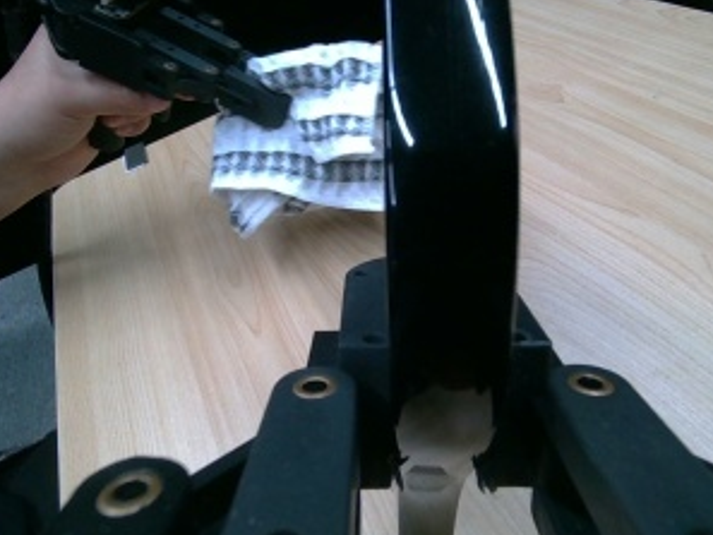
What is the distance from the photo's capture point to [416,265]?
0.060 m

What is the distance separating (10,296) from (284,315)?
157.2 centimetres

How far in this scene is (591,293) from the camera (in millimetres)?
274

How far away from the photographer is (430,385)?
0.219 feet

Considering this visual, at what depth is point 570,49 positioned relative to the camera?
1.534ft

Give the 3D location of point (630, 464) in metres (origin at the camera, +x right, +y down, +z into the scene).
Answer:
(0.030, 0.022, 0.056)

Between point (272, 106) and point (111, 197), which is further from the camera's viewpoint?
point (111, 197)

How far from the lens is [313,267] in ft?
1.135

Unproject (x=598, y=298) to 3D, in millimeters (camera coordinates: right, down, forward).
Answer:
(128, 16, 271)

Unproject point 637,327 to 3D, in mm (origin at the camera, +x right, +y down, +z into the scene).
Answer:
(140, 30, 253)

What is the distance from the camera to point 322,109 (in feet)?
0.960

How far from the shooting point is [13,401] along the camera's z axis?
4.082 ft

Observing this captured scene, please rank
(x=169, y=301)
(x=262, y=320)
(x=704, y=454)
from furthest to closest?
1. (x=169, y=301)
2. (x=262, y=320)
3. (x=704, y=454)

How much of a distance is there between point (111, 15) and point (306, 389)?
26.5 centimetres

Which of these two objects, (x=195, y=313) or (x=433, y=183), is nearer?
(x=433, y=183)

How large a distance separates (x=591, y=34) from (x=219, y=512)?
21.10 inches

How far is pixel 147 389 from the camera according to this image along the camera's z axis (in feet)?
1.013

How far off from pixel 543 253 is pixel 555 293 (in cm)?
3.2

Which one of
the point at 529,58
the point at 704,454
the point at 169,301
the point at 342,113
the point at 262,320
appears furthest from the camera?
the point at 529,58

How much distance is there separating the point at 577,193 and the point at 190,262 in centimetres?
27.2

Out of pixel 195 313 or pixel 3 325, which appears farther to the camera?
pixel 3 325

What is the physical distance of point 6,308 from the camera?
1521mm

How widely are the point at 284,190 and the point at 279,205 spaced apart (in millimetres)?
18
